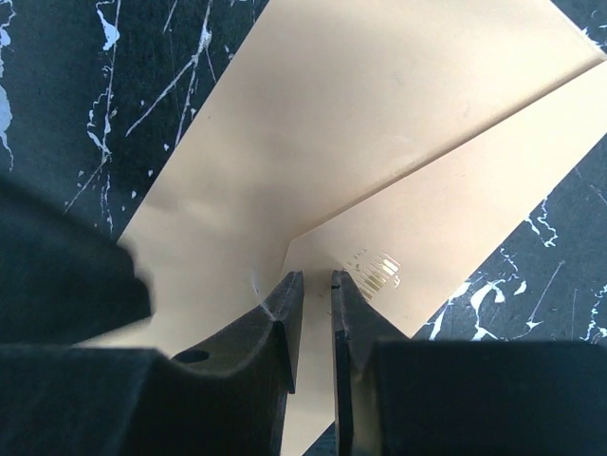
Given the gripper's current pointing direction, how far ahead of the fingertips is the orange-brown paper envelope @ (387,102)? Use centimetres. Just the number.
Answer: 3.4
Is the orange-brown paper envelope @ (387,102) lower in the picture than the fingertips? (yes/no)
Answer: No.
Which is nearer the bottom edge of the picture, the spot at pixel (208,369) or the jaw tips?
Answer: The spot at pixel (208,369).
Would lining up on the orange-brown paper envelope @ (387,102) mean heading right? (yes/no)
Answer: Yes.
